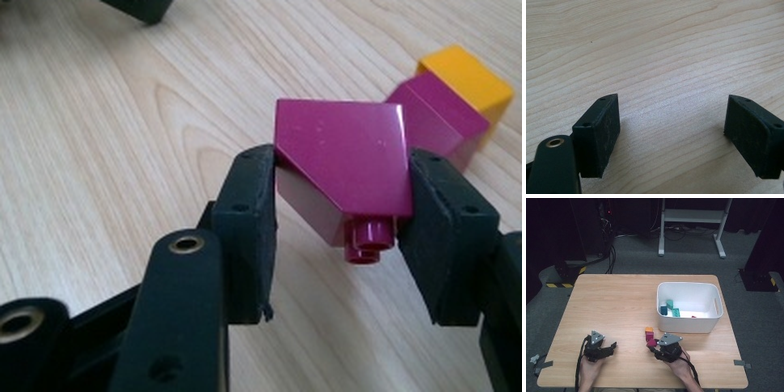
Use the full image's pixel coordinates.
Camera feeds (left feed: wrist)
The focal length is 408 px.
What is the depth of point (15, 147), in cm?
16.9
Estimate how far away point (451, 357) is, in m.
0.121
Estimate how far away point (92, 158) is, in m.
0.165
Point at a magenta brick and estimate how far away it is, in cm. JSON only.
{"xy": [339, 165], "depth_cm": 9.3}
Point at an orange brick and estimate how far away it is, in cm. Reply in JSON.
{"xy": [468, 79], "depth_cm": 14.7}
